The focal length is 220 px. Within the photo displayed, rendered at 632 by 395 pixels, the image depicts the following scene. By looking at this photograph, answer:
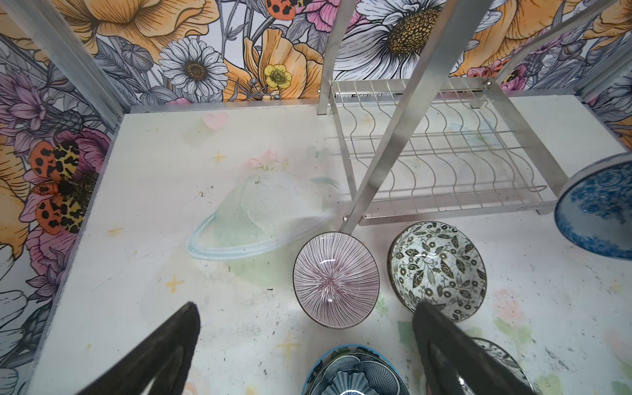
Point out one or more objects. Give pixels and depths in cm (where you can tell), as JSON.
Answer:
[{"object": "pink bowl", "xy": [335, 280], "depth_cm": 33.2}, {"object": "blue-and-white bowl", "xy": [598, 211]}]

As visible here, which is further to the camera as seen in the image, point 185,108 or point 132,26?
point 185,108

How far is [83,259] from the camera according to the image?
336 millimetres

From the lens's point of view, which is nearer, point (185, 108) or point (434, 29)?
point (434, 29)

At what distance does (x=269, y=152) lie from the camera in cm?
44.6

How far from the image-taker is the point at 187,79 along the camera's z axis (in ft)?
1.560

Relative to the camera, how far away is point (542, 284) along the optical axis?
357mm

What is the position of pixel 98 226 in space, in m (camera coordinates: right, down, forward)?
(-0.340, 0.055, 0.359)

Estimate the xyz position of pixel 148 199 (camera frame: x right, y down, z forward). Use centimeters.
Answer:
(-27.6, 1.6, 38.6)

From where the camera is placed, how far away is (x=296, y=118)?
1.618 feet

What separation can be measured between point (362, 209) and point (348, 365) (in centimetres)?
17.4

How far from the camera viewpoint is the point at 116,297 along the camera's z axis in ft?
1.035

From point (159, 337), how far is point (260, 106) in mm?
509

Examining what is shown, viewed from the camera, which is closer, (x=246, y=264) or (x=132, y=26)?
(x=246, y=264)

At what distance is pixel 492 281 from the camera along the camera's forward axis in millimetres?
356

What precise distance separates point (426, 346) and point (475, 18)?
0.152 m

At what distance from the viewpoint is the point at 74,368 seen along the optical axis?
10.93 inches

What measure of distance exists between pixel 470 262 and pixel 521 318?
0.457 feet
